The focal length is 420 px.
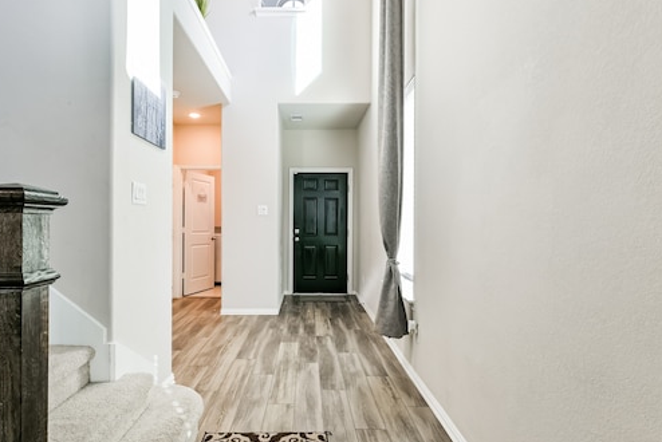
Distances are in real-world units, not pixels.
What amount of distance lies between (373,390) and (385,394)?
0.29 ft

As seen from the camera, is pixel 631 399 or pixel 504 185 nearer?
pixel 631 399

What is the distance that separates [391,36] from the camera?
10.4 feet

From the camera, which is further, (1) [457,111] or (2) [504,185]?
(1) [457,111]

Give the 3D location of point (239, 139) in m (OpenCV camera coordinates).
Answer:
(-1.08, -0.94, 4.77)

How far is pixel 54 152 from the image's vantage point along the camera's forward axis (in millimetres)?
1895

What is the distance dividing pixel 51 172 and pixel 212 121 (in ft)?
13.1

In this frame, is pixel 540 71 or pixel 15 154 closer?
pixel 540 71

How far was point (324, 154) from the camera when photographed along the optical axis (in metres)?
6.10

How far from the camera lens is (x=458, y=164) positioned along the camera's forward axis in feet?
6.98

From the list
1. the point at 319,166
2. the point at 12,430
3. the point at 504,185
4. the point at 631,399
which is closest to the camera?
the point at 12,430

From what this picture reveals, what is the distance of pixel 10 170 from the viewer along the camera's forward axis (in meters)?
1.90

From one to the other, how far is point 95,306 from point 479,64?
6.78 feet

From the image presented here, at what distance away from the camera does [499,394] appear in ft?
5.37

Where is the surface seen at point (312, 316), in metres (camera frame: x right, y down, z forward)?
(-0.22, 1.10, 4.79)

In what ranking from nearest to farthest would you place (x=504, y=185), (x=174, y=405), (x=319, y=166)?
(x=504, y=185) < (x=174, y=405) < (x=319, y=166)

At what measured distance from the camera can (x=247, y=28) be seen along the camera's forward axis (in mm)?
4764

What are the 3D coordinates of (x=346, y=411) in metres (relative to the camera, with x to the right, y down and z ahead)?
(0.08, 1.09, 2.38)

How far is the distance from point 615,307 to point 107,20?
7.36 feet

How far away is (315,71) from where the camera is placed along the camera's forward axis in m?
4.81

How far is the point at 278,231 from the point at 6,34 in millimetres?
3294

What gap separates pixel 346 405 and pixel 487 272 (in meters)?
1.24

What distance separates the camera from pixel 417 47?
9.44ft
